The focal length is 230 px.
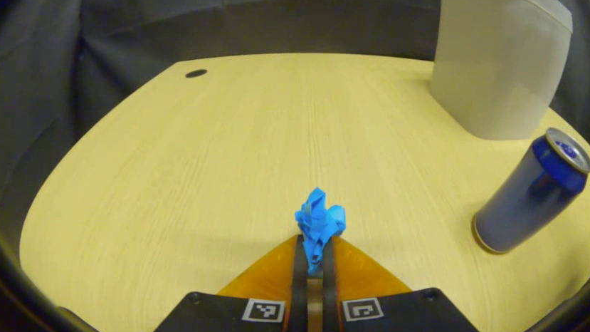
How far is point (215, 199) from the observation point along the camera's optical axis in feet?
0.686

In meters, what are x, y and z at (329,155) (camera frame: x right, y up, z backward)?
(0.038, 0.013, -0.251)

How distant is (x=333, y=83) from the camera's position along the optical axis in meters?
0.405

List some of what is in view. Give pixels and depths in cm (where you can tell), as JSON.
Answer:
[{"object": "grey garbage bin", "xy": [497, 63]}, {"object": "blue crumpled paper", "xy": [319, 220], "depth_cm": 14.5}, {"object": "blue pop can", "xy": [529, 192]}, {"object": "wooden desktop", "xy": [212, 163], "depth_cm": 24.7}]

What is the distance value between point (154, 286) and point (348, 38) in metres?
0.705

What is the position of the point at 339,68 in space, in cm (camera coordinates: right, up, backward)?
(10.0, 25.2, -47.1)

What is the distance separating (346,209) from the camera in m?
0.195

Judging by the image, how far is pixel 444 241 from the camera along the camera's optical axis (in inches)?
6.22

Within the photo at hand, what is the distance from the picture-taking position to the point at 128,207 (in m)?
0.196

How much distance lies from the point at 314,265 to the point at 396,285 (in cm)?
4.9

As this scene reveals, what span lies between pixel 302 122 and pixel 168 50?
0.606 metres

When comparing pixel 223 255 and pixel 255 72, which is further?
pixel 255 72

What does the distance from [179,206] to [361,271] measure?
0.582 feet

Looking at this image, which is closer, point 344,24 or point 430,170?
point 430,170

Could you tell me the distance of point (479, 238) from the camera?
0.491 feet

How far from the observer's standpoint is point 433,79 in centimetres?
35.5

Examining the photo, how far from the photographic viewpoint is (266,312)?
6.7 cm
